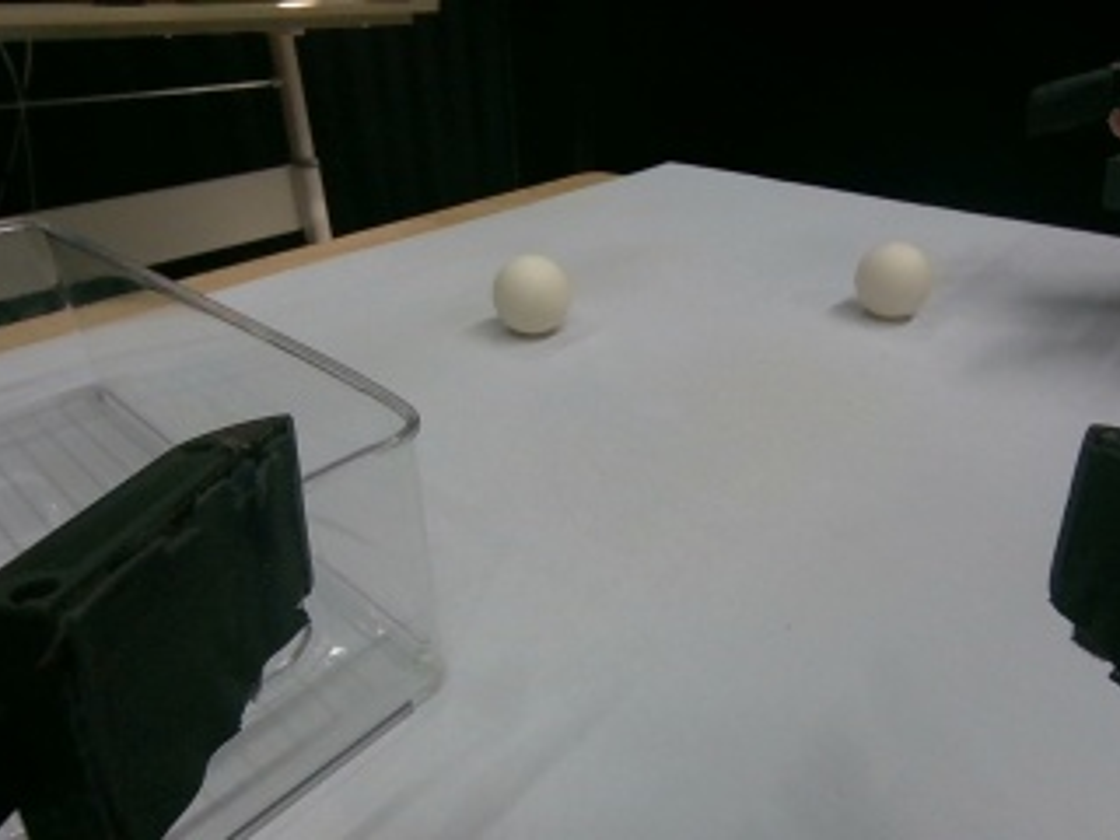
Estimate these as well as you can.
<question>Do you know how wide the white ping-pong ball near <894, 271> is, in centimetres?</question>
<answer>About 4.0 centimetres, judging by the image.</answer>
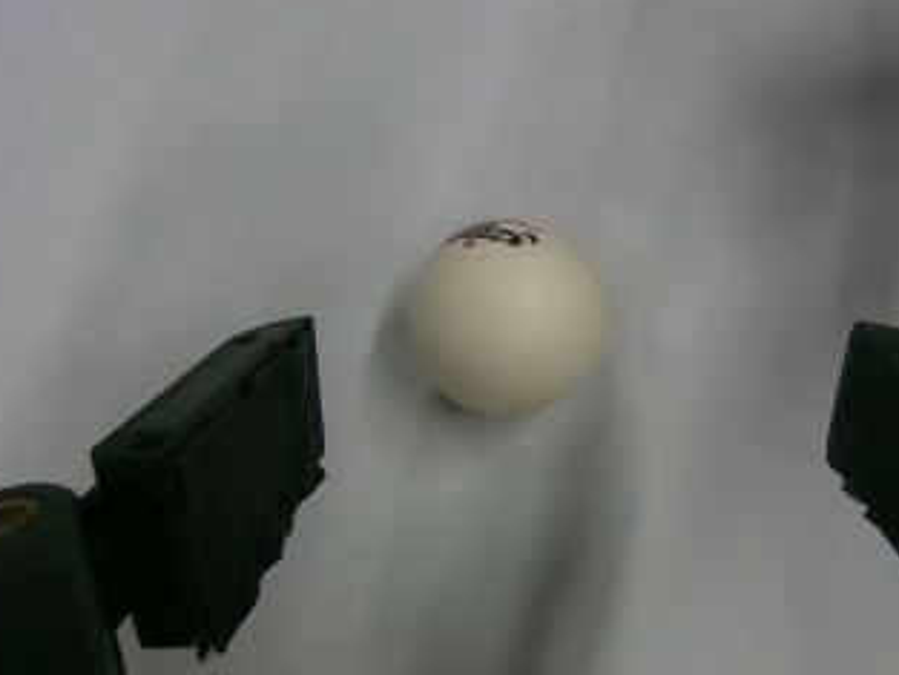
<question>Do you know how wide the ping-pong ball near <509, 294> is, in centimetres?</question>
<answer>About 3.8 centimetres, judging by the image.</answer>
